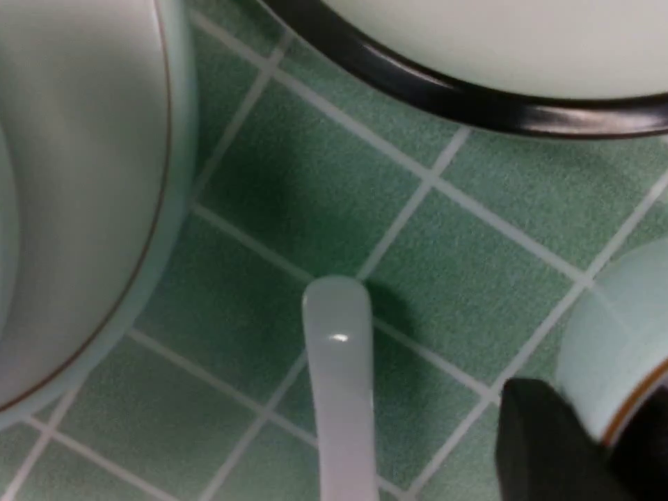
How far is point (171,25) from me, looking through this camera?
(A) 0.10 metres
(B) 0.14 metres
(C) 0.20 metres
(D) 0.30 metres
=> (B) 0.14 metres
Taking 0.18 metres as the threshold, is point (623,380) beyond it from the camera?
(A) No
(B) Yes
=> (A) No
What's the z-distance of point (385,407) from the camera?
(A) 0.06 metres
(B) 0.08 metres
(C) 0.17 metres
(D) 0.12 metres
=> (C) 0.17 metres
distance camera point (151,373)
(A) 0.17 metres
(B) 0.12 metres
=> (A) 0.17 metres
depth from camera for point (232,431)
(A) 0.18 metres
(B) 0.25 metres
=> (A) 0.18 metres
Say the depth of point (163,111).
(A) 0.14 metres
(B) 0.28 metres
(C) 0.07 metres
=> (A) 0.14 metres
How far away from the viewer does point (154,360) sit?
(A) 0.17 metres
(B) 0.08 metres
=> (A) 0.17 metres
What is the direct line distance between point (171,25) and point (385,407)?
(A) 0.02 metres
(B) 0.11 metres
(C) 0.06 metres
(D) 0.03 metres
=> (B) 0.11 metres
